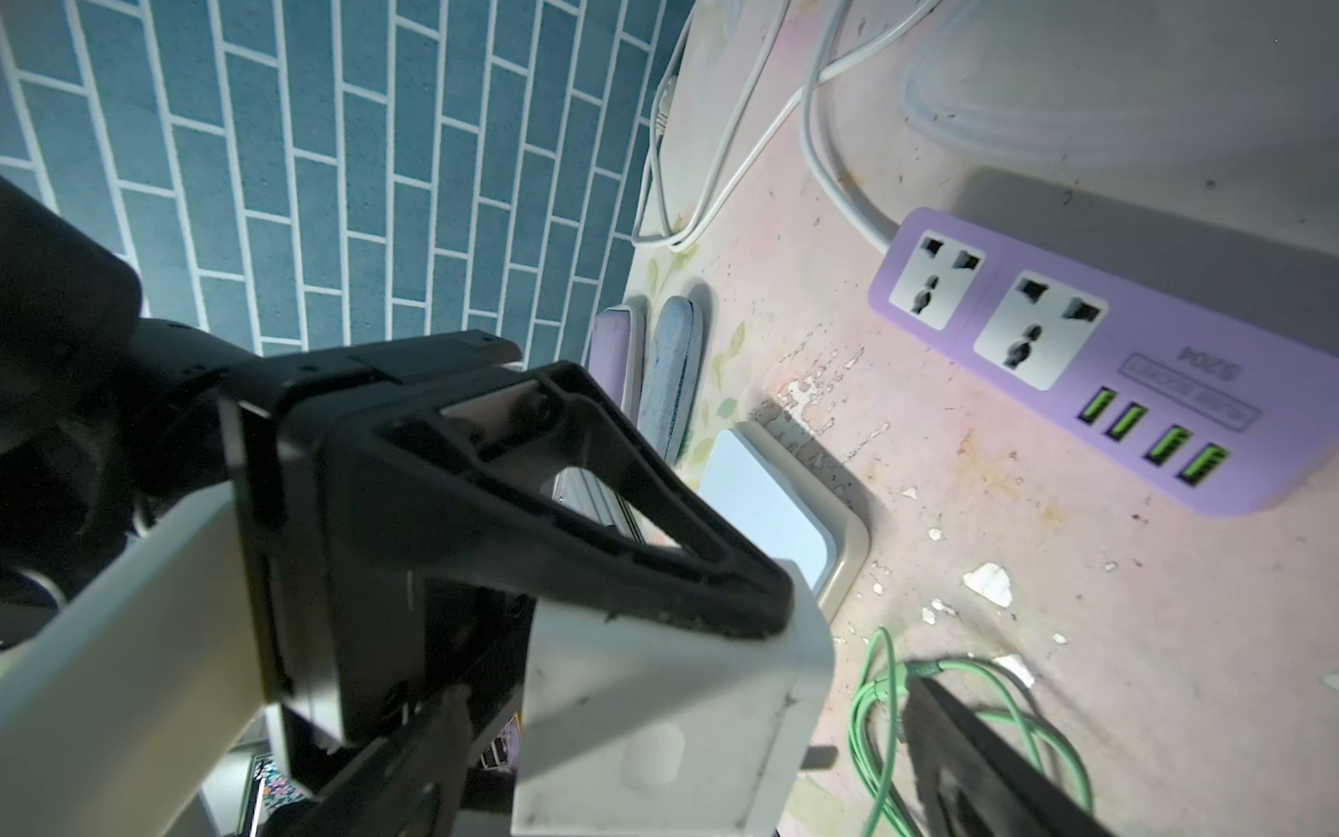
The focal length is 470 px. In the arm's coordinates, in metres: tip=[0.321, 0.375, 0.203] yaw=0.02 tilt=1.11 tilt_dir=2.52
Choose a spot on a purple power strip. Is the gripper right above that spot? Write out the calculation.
Purple power strip: at (1087, 361)
Spot straight below the gripper: (679, 702)
Offset right in the image ≈ 0.022 m
Offset up in the image ≈ 0.083 m
Image right, in the arm's axes = (cos(yaw), sin(yaw)) = (cos(0.02), sin(0.02)) = (1.000, 0.020)
Image up, in the arm's axes = (-sin(yaw), cos(yaw)) = (-0.020, 1.000)
Move = offset right × image right + offset up × image up = 0.022 × (1.000, 0.020) + 0.083 × (-0.020, 1.000) = (0.020, 0.083) m
Target = tip + move = (0.321, 0.375) + (0.020, 0.083) = (0.341, 0.458) m
Distance to move = √(0.020² + 0.083²) = 0.085 m
Lined up (within 0.02 m)? 0.085 ≥ 0.02, so no
